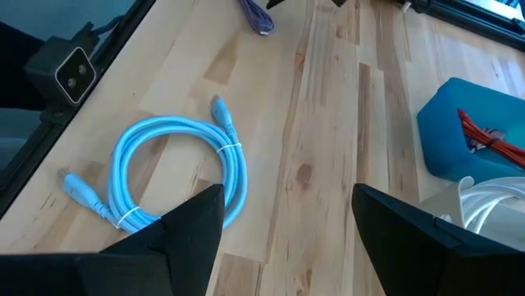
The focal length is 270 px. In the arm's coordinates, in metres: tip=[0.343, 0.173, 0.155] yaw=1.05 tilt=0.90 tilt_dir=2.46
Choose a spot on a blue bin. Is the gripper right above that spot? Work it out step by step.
Blue bin: pixel (495, 109)
Going straight down, the gripper lands at: (244, 255)
Gap right in the image ≈ 0.350 m
Gap up in the image ≈ 0.203 m
Image right, in the arm's axes = (cos(yaw), sin(yaw)) = (cos(1.05), sin(1.05)) = (0.498, 0.867)
Image up, in the arm's axes = (-sin(yaw), cos(yaw)) = (-0.867, 0.498)
Move = gap right × image right + gap up × image up = 0.350 × (0.498, 0.867) + 0.203 × (-0.867, 0.498) = (-0.002, 0.405) m
New position = tip + move = (0.343, 0.173) + (-0.002, 0.405) = (0.341, 0.578) m
Length of the move = √((-0.002)² + 0.405²) = 0.405 m
Lined up (within 0.02 m)? 0.405 ≥ 0.02, so no
